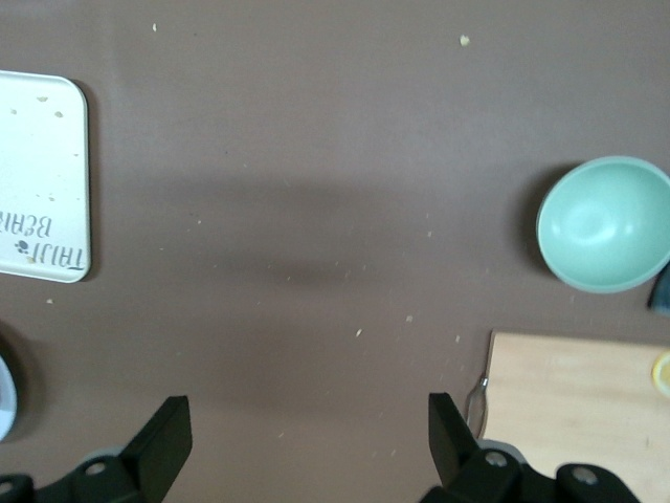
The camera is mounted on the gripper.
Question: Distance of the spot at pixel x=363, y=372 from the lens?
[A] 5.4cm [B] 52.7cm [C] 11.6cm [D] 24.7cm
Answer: [B] 52.7cm

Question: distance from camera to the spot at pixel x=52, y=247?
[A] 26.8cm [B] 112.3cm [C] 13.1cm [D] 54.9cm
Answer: [D] 54.9cm

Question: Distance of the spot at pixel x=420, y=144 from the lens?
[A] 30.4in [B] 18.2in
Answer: [B] 18.2in

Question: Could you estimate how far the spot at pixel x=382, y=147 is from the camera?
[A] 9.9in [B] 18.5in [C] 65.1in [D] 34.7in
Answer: [B] 18.5in

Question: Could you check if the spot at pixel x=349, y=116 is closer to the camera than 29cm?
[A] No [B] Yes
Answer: [A] No

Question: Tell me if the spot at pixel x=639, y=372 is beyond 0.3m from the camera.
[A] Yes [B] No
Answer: [A] Yes

